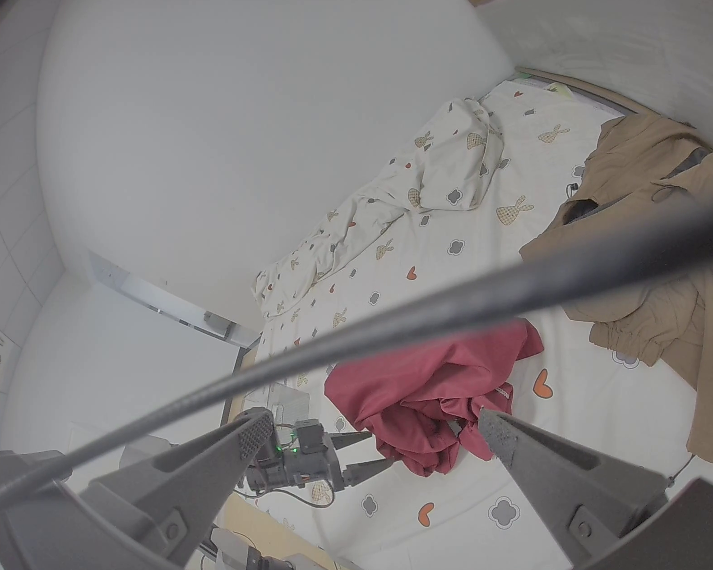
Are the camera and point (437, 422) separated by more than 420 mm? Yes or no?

No.

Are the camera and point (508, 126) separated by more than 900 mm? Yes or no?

No.

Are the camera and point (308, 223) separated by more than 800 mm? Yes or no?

Yes.

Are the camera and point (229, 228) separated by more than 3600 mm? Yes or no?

No.

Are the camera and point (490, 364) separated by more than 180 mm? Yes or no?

Yes.

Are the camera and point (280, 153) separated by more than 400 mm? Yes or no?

Yes.

